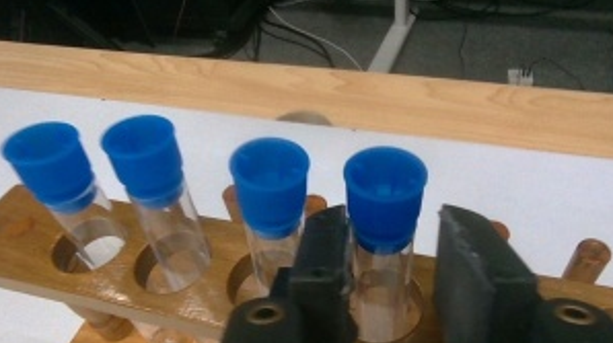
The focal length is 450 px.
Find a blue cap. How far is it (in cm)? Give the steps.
Position in the image: (383, 171)
Edges: (368, 249), (391, 148)
Span in the image = sqrt((391 - 368)^2 + (249 - 148)^2) = 104 px
Actual span: about 1.9 cm
Depth = focal length * actual span / span in the image = 450 * 1.9 / 104 = 8.2 cm
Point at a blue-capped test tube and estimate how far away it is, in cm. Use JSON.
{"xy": [138, 142], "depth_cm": 10.5}
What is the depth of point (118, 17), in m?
1.412
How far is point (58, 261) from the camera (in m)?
0.135
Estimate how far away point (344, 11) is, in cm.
178.6
